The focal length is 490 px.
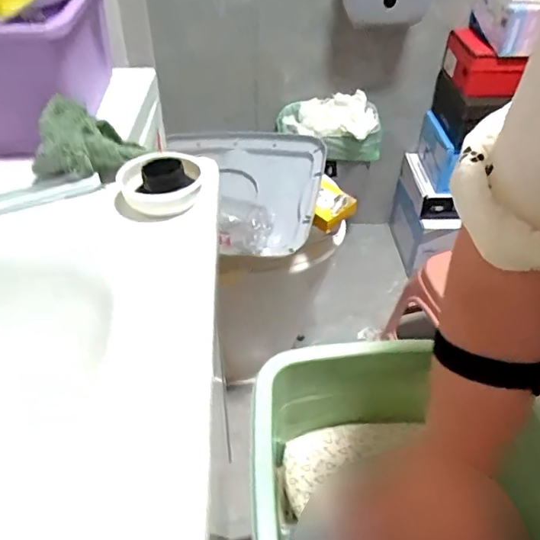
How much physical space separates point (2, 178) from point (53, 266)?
10.6 centimetres

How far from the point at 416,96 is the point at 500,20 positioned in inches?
13.65

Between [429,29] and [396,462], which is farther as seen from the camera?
[429,29]

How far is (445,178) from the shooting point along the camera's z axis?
1.375 metres

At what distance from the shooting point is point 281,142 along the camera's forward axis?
0.946 metres

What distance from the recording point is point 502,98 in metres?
1.384

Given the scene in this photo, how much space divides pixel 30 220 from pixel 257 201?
22.05 inches

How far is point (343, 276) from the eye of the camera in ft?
5.004

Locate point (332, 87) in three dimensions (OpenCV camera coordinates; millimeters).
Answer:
(218, -641, 1716)

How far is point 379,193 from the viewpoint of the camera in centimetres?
179.3

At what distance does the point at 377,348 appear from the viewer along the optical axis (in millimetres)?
487

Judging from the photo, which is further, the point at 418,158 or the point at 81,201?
the point at 418,158

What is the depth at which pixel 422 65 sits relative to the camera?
1411 millimetres

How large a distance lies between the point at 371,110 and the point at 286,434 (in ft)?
3.565

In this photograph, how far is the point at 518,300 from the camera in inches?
12.64

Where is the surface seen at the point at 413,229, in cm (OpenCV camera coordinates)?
(48.2, -13.5, 165.5)

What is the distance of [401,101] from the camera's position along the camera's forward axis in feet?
4.901

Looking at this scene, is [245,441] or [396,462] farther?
[245,441]

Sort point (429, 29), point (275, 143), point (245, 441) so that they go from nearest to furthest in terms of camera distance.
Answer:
point (275, 143) < point (245, 441) < point (429, 29)

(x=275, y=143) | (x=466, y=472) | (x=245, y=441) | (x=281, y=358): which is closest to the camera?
(x=466, y=472)

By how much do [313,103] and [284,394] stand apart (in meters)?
1.090

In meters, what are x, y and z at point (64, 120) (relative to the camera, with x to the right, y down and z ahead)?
(-0.169, -0.123, 0.395)

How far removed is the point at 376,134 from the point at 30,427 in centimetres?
118.3
